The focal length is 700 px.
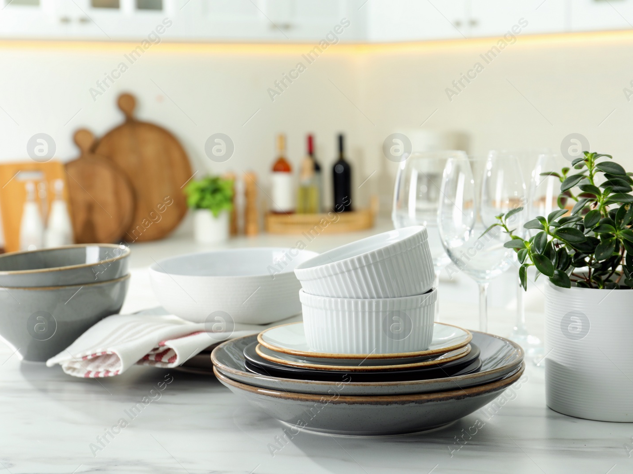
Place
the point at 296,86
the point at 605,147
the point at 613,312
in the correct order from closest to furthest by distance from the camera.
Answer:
1. the point at 613,312
2. the point at 605,147
3. the point at 296,86

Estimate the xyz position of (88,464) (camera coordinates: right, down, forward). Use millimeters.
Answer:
(-185, 186, 571)

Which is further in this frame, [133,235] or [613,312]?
[133,235]

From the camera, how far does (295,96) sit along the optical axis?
2835 mm

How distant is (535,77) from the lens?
2.42 m

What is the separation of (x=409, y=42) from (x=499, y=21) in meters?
0.41

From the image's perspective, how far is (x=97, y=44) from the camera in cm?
244

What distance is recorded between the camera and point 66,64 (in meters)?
2.44

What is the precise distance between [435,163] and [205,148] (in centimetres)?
194

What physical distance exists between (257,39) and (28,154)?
0.89 metres

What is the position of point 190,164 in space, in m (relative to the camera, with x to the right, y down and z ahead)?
(-0.48, -0.28, 2.67)

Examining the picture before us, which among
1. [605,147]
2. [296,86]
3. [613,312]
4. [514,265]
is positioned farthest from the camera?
[296,86]

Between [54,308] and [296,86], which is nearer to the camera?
[54,308]

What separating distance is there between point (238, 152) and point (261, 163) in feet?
0.36

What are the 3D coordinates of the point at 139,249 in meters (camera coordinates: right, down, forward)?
(-0.62, 0.05, 2.46)

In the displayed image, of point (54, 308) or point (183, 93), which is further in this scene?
point (183, 93)

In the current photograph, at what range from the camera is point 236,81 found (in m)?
2.72

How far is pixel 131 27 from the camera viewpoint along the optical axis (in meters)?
2.30

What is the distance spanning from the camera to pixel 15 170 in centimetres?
230

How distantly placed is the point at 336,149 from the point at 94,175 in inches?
39.7

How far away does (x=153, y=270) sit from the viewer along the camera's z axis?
2.79ft

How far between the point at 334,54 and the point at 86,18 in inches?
41.0

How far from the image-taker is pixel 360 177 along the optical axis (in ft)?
9.93
